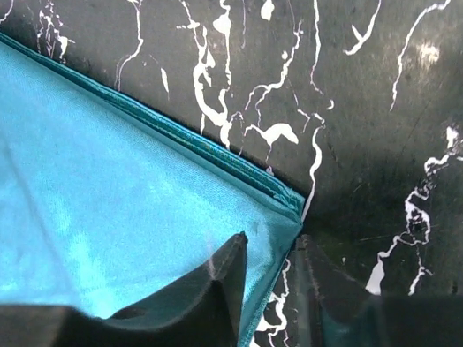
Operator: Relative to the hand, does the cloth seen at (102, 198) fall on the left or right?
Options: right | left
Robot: left
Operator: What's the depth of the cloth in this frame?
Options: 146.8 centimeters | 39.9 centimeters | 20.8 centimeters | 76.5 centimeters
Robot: 20.8 centimeters
